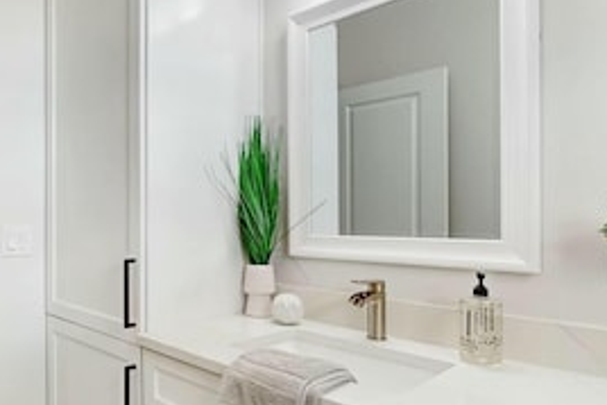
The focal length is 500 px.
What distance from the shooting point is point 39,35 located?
1803 millimetres

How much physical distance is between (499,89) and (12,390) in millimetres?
1890

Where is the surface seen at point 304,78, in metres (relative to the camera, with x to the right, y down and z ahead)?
(-0.03, -0.43, 1.81)

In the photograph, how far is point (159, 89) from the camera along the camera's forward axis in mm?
1527

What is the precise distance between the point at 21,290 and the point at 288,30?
4.58 feet

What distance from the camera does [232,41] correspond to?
5.94 feet

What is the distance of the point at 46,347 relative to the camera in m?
1.78

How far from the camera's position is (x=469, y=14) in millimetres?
1527

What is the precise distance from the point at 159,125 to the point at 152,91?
0.35ft

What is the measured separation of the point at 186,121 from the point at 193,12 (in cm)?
38

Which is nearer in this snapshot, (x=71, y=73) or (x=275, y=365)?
(x=275, y=365)

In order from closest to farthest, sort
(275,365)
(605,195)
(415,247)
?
(275,365) < (605,195) < (415,247)

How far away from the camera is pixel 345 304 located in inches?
67.4

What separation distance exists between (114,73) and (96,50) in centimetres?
15

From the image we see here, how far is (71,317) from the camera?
1.67 meters

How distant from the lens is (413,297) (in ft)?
5.19

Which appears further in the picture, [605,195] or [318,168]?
[318,168]

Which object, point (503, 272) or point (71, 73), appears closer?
point (503, 272)

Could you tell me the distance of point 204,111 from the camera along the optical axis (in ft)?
5.55

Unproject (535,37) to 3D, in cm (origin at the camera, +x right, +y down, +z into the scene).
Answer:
(52, -40, 142)

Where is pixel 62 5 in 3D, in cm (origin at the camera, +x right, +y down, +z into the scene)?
(-94, -76, 177)

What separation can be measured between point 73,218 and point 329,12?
1144 mm

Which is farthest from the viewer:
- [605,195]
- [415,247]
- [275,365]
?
[415,247]
